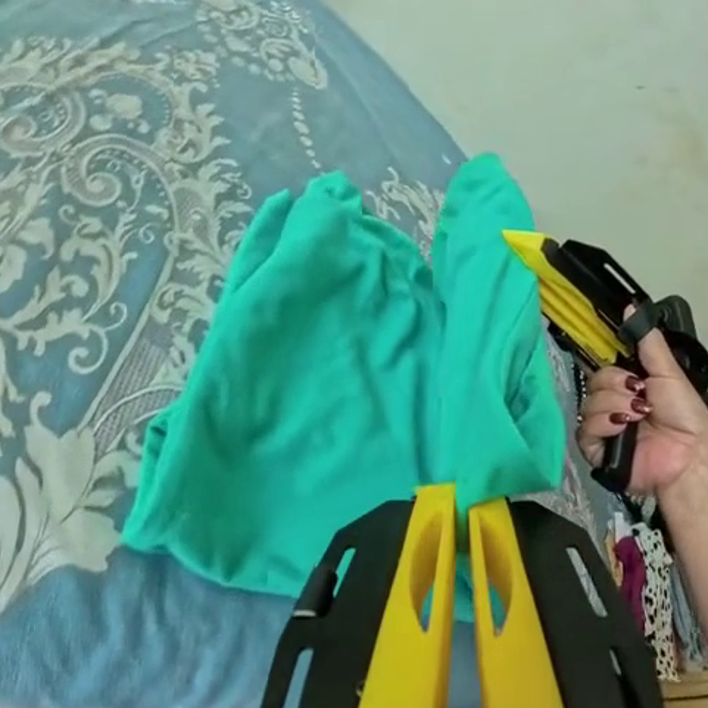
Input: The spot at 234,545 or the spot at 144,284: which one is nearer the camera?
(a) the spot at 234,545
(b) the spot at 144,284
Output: a
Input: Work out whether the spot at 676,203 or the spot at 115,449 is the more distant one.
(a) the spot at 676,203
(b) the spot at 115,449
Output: a
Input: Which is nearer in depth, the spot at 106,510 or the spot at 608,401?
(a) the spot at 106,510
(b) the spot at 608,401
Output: a
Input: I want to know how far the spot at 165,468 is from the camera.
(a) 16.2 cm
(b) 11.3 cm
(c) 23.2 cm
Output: a
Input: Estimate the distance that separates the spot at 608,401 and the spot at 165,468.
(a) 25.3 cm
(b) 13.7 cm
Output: a
